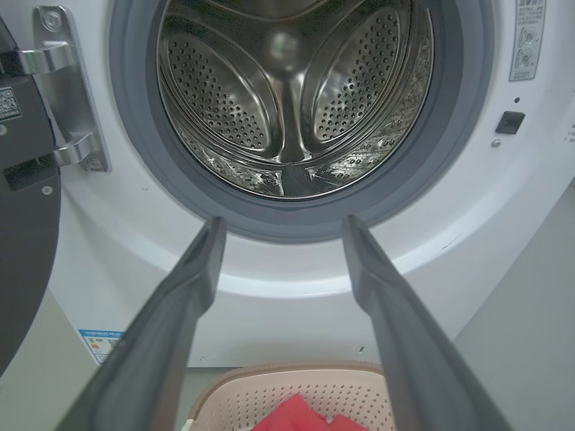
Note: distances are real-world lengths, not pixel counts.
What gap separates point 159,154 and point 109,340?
332 mm

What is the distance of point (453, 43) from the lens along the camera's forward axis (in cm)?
26.1

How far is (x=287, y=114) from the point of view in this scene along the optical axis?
0.676m

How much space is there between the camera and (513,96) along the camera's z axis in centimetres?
27.7

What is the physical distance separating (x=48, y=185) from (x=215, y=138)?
0.483 meters

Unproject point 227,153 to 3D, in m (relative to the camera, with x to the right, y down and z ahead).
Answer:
(-0.145, -0.149, 0.709)

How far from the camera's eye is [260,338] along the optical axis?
47.2 cm

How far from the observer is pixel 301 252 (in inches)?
15.43

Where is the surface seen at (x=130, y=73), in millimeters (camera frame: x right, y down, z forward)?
(-135, -123, 251)

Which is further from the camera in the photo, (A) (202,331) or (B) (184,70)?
(B) (184,70)

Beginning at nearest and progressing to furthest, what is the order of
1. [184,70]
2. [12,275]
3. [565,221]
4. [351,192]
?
[12,275] → [351,192] → [184,70] → [565,221]

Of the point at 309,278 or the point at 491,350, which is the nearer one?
the point at 309,278

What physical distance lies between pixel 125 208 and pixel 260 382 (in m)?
0.296

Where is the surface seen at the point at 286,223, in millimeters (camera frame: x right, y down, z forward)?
(-1, 10, 372)

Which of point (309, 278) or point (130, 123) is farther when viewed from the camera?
point (309, 278)

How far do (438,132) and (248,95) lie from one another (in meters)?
0.452

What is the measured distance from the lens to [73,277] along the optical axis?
0.369m

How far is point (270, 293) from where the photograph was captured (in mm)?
411

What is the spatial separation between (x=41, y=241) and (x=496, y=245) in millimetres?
493

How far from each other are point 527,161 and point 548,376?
538 mm

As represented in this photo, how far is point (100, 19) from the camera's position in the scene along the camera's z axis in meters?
0.226

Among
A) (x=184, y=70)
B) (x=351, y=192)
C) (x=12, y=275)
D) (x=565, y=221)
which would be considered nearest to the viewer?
(x=12, y=275)

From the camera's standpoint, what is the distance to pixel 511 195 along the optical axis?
32.5 cm
